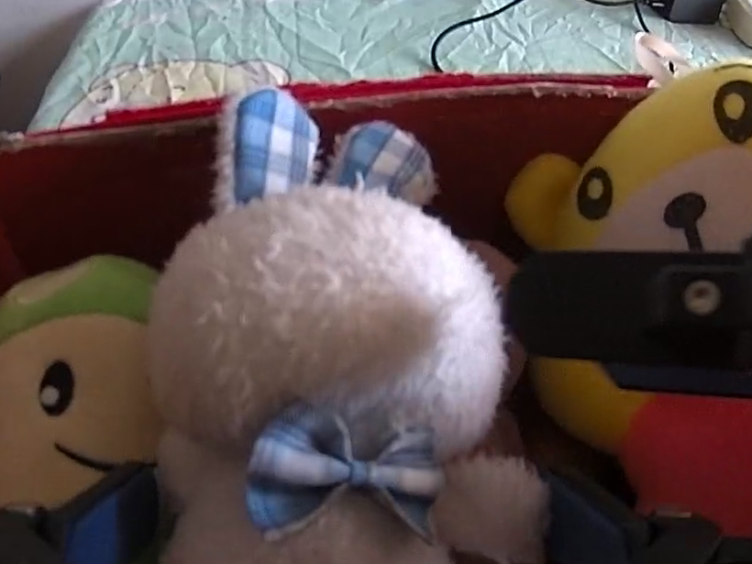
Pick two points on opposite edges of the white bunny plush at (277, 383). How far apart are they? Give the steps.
Physical size ≈ 6.9 cm
Endpoints: (152, 386), (502, 380)
Size in the image = √((502 − 152)² + (386 − 380)²) = 350 px
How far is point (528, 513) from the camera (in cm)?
13.3
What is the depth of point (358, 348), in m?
0.118
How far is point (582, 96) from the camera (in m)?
0.206
